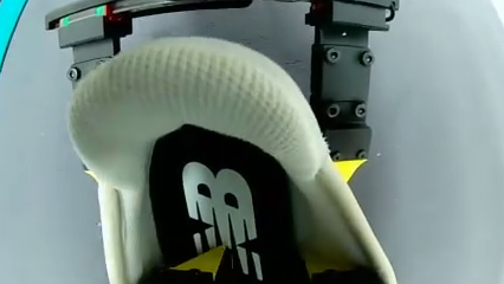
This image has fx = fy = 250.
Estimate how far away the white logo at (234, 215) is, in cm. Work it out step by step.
Actual span ≈ 2.4 cm
Endpoints: (201, 220), (254, 213)
Apparent span = √((254 − 201)² + (220 − 213)²) = 53 px
Distance = focal length × actual span / apparent span = 250 × 2.4 / 53 = 11.3 cm
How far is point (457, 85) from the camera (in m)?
0.172
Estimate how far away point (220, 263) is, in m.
0.091
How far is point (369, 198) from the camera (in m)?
0.152
